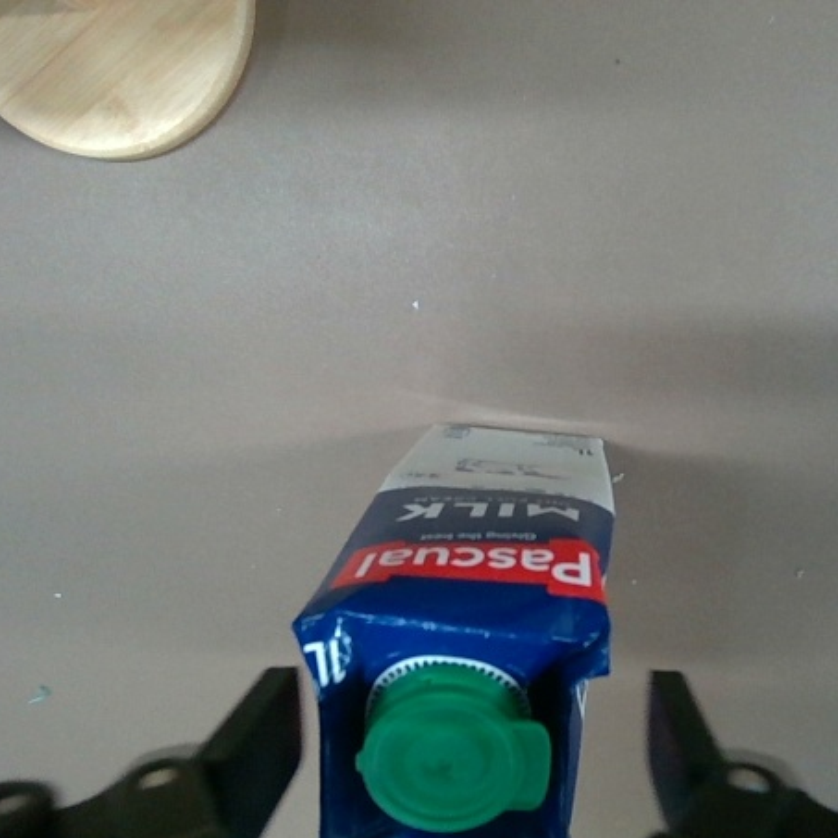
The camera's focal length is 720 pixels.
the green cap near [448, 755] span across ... 4 cm.
